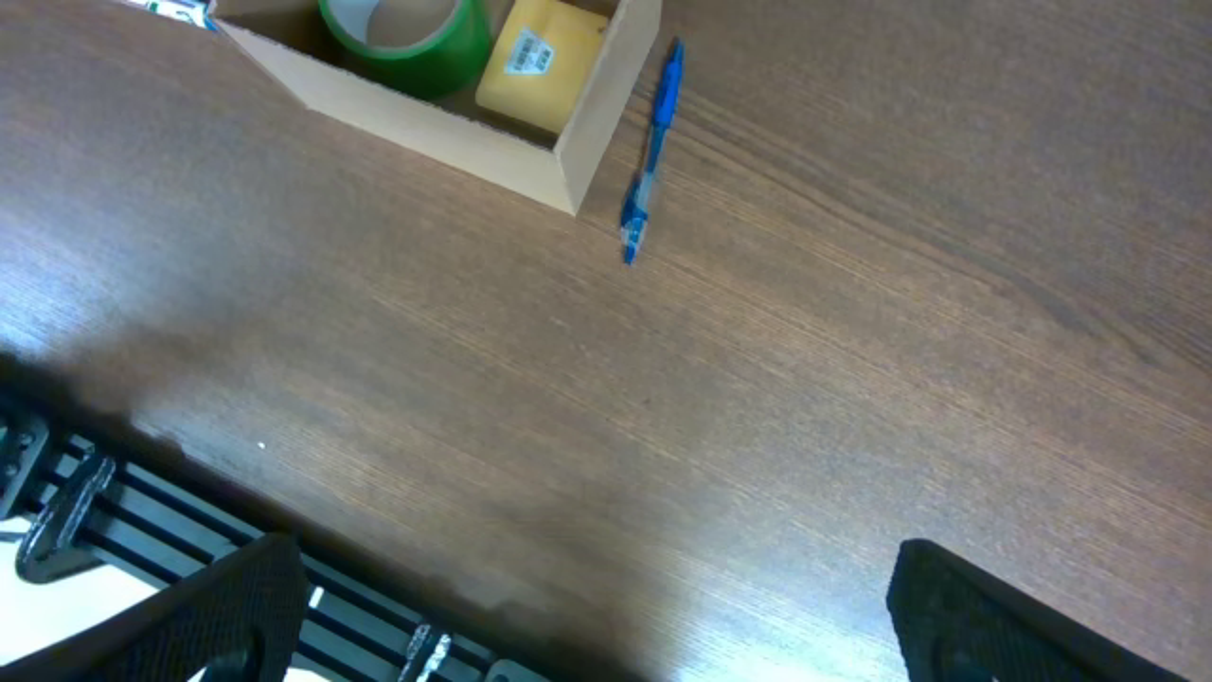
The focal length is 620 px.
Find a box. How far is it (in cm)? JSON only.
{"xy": [540, 163], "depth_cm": 31.1}
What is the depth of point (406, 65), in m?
0.356
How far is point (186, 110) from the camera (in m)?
0.404
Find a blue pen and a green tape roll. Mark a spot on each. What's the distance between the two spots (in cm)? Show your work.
Blue pen: pixel (671, 78), depth ≈ 38.4 cm
Green tape roll: pixel (430, 67), depth ≈ 36.4 cm
Gap in the image plane ≈ 14.5 cm
Depth gap = 38.4 − 36.4 = 2.0 cm
Distance = √(gap in the image plane² + depth gap²) = √(14.5² + 2.0²) = 14.6 cm
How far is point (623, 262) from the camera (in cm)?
38.4
